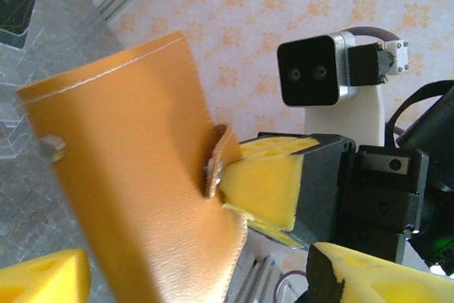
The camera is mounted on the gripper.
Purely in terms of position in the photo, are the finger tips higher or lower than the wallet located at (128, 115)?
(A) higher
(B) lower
B
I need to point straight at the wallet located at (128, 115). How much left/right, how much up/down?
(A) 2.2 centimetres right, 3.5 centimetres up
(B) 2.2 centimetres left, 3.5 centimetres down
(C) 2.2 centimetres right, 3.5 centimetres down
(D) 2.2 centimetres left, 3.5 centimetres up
D
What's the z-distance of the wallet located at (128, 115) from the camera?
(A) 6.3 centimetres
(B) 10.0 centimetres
B
